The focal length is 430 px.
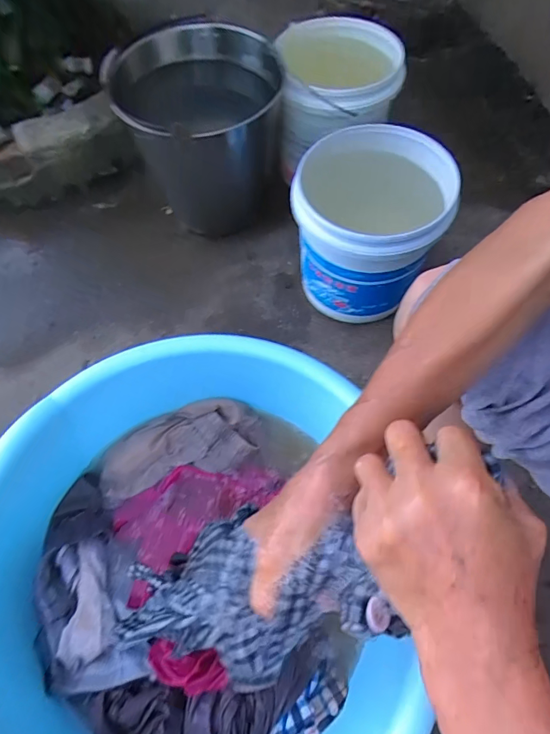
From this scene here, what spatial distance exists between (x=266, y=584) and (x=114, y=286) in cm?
75.4

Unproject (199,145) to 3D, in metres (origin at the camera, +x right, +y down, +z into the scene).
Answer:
(-0.125, -0.366, 0.706)

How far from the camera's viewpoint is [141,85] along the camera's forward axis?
77.8 centimetres

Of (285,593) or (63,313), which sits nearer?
(285,593)

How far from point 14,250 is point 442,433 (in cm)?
101.7

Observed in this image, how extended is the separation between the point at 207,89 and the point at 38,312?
572mm

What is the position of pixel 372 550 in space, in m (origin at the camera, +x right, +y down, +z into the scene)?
(0.052, 0.098, 0.227)

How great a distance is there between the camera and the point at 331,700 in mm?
540

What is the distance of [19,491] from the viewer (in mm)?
594

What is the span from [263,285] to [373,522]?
29.21 inches

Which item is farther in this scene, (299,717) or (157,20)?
(157,20)

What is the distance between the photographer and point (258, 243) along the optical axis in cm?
95.8

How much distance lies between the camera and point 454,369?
27.7 cm

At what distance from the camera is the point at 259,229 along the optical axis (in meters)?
0.960

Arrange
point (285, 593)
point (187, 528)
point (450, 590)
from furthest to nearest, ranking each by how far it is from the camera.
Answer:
1. point (187, 528)
2. point (285, 593)
3. point (450, 590)

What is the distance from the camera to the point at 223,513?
2.105ft

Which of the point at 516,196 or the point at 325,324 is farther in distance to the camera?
the point at 516,196

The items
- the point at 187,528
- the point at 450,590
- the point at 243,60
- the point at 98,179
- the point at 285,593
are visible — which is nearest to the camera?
the point at 450,590

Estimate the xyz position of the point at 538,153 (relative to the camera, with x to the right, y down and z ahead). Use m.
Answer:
(0.681, -0.553, 1.101)

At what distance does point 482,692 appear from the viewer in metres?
0.195

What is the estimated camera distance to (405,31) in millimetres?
1176

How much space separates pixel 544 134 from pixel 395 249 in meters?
0.784

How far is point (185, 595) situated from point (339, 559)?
14.1cm
